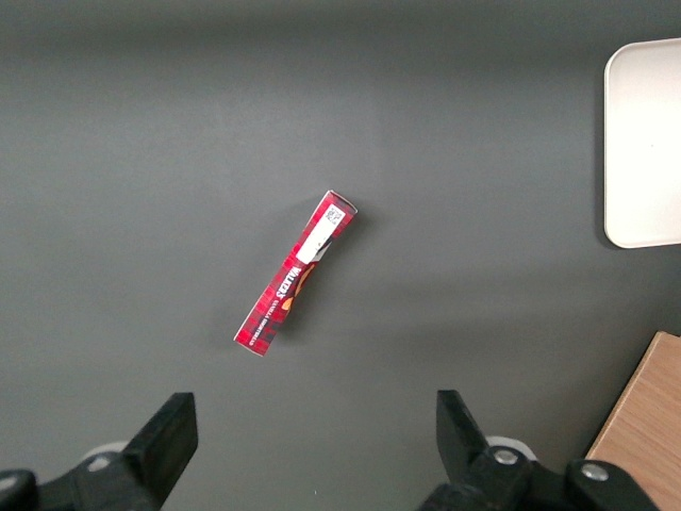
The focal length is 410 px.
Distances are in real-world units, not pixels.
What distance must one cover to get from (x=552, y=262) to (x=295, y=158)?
1.238 ft

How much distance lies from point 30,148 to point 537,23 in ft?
2.207

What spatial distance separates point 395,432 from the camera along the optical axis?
60.9cm

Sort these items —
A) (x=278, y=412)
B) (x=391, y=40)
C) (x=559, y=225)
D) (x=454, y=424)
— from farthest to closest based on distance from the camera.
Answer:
1. (x=278, y=412)
2. (x=559, y=225)
3. (x=391, y=40)
4. (x=454, y=424)

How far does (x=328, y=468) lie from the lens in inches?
24.31

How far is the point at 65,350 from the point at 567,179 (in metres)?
0.734

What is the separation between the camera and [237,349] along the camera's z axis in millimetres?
585

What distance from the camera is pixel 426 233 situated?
55.7 centimetres

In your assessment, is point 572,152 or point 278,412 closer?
point 572,152

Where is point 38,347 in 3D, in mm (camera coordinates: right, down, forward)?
(-432, 123, 582)

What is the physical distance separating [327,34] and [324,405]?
501 mm

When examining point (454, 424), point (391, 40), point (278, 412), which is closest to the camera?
point (454, 424)

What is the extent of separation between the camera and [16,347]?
58.2 cm

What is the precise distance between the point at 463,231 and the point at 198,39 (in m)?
0.421

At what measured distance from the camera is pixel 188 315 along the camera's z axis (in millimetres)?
576

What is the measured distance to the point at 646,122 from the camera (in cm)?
53.7

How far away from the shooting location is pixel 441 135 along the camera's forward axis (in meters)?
0.536

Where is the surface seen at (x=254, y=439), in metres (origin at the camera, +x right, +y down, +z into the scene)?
(-0.131, 0.263, 0.607)

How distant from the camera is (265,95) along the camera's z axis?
0.528 m

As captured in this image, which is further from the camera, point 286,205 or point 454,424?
point 286,205

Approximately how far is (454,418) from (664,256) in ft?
2.014

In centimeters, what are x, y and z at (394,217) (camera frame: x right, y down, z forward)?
(6.8, -5.8, 55.3)

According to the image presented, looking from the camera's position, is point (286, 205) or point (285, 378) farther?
point (285, 378)
